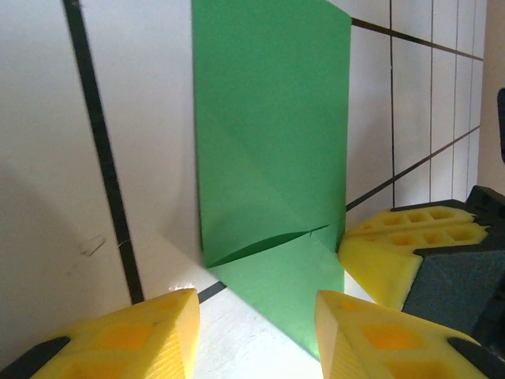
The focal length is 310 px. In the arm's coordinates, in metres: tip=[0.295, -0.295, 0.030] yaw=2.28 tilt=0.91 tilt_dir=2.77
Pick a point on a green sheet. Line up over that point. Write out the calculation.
Green sheet: at (271, 58)
Where the gripper would land: (211, 287)
Error right in the picture ~ 0.030 m
Error up in the picture ~ 0.082 m
Picture right, in the arm's axes = (cos(yaw), sin(yaw)) = (cos(2.28), sin(2.28)) = (-0.651, 0.759)
Picture up, in the arm's axes = (-sin(yaw), cos(yaw)) = (-0.759, -0.651)
Move = error right * picture right + error up * picture up = 0.030 * (-0.651, 0.759) + 0.082 * (-0.759, -0.651) = (-0.082, -0.031) m
Target = tip + move = (0.295, -0.295) + (-0.082, -0.031) = (0.213, -0.326) m
Distance to move = sqrt((-0.082)**2 + (-0.031)**2) = 0.088 m
Already lined up (within 0.02 m)? 0.088 >= 0.02, so no
